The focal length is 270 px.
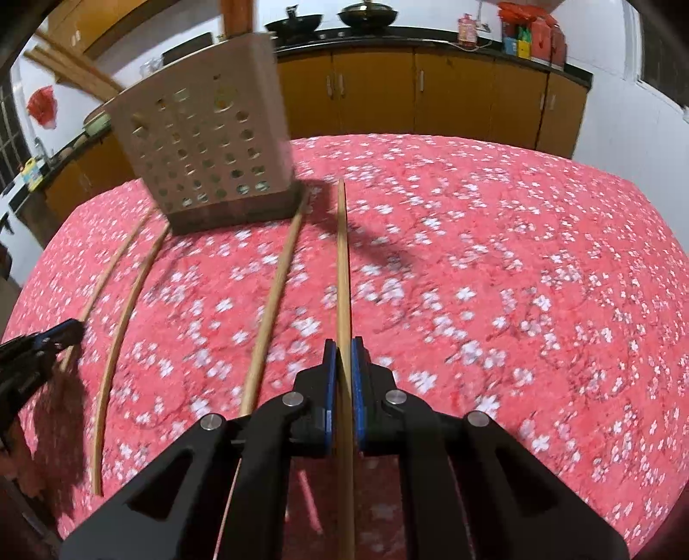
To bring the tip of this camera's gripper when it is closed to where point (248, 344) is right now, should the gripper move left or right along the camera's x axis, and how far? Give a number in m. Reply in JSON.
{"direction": "left", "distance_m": 0.053}

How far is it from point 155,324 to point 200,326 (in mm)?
42

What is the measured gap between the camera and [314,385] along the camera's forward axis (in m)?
0.087

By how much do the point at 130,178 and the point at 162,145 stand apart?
68.78 inches

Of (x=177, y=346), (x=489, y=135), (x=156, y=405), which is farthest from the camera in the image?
(x=489, y=135)

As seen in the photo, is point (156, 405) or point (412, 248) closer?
point (156, 405)

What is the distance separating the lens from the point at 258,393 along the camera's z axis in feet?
0.383

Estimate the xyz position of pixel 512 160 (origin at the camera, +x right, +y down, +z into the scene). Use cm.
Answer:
(20.4, -14.3, 25.0)

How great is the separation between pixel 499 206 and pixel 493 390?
158mm

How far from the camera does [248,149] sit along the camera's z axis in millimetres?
155

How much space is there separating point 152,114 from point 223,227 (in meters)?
0.113

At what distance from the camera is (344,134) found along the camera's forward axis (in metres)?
1.191

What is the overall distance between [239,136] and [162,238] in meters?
0.128

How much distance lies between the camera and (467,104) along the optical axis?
1.009 meters

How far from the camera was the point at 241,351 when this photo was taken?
13.2 centimetres

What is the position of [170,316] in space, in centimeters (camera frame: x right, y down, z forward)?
(-11.6, 2.5, 15.0)

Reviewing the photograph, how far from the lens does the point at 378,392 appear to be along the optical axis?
0.084 meters

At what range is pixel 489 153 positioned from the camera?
260 millimetres

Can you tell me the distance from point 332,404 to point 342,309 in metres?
0.066

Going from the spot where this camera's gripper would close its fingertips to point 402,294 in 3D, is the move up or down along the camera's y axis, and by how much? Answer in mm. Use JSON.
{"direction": "up", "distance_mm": 28}

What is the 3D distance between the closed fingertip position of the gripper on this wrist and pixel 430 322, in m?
0.047

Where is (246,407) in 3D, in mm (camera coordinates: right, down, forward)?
(-46, 61, 110)

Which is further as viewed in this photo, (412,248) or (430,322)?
(412,248)

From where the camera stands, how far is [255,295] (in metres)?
0.155

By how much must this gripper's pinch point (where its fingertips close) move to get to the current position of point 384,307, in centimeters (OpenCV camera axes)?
(2.1, -2.2, 1.3)

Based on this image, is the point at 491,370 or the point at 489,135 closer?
the point at 491,370

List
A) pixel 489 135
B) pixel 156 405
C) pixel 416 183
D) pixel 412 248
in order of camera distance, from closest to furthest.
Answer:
pixel 156 405 < pixel 412 248 < pixel 416 183 < pixel 489 135
